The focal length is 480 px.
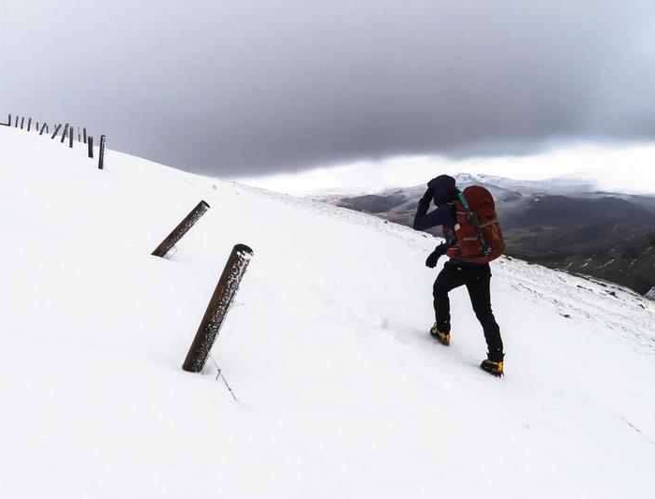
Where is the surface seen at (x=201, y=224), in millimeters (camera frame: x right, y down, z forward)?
(-2773, -545, 10184)

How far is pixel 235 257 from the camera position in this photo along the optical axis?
3817mm

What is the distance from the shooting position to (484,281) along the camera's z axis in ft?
20.8

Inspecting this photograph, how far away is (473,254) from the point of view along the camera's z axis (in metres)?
6.19

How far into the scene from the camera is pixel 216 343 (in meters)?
4.27

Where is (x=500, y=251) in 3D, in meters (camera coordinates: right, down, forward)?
(1.96, 0.05, 6.09)

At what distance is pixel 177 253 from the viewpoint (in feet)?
22.9

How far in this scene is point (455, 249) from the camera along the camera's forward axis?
20.4ft

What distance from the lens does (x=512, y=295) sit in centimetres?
1542

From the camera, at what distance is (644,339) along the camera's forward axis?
634 inches

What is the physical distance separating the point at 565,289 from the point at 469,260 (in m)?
20.2

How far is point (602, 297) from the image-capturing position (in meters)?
25.3

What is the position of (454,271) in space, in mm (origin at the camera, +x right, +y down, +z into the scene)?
(1585, 316, 6597)
